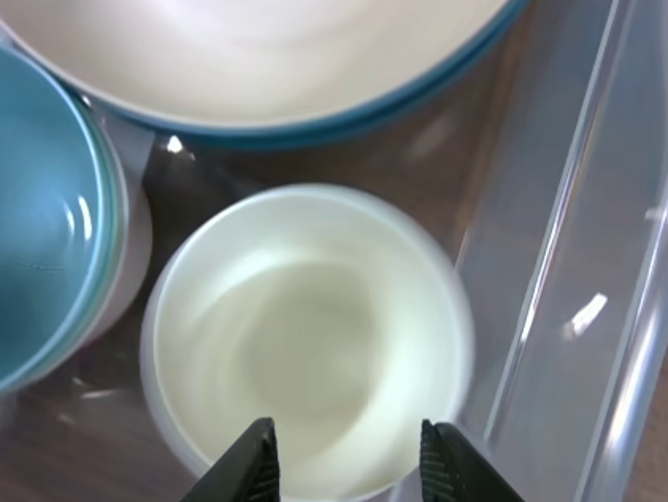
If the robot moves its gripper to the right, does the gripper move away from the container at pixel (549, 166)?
No
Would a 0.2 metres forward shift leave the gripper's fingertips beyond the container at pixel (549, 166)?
Yes
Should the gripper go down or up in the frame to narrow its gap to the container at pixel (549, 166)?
up
